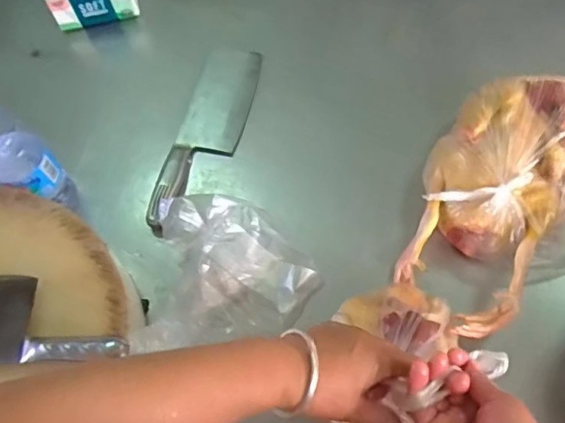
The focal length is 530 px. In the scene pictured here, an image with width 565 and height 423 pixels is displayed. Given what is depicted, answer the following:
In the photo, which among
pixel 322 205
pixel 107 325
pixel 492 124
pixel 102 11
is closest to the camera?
pixel 107 325

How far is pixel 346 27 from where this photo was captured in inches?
31.86

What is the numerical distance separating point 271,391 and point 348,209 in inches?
13.80

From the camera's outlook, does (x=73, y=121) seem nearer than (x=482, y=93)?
No

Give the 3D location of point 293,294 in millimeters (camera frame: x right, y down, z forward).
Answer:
(13, 98, 607)

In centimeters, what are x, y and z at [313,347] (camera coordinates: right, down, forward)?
(2.4, 10.4, 39.2)

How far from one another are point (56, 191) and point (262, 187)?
0.259 meters

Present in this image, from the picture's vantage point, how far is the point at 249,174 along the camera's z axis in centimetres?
71.5

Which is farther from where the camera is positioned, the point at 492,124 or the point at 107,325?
the point at 492,124

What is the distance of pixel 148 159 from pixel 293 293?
327 millimetres

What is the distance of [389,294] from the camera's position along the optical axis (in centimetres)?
55.1

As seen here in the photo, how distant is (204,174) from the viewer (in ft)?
2.337

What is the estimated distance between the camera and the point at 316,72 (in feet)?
2.574

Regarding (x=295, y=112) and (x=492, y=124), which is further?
(x=295, y=112)

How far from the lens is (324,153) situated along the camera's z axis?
2.385 ft

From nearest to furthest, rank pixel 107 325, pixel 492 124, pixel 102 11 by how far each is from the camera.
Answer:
pixel 107 325
pixel 492 124
pixel 102 11

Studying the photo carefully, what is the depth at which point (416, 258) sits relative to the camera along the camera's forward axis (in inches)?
23.84

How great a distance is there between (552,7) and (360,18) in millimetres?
288

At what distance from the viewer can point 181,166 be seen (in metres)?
0.713

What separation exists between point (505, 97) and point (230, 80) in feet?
1.235

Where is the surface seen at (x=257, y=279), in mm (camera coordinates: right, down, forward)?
(-29, 83, 621)

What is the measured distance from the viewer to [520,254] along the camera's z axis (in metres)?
0.559

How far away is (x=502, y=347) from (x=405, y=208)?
0.202 m
